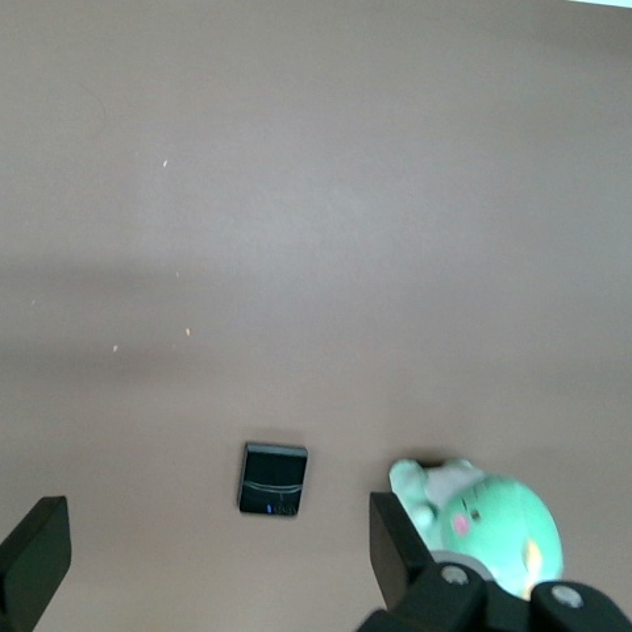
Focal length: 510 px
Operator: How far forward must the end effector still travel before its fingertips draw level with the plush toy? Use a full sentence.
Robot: Along where the gripper points, the separation between its tips and the plush toy is 0.285m.
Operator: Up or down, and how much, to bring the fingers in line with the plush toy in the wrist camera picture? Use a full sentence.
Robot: From the hand camera's perspective, the plush toy is offset from the gripper centerline by 0.154m down.
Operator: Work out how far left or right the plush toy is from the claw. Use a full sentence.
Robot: The arm's lateral step to align the jaws with the plush toy is 0.212m right.
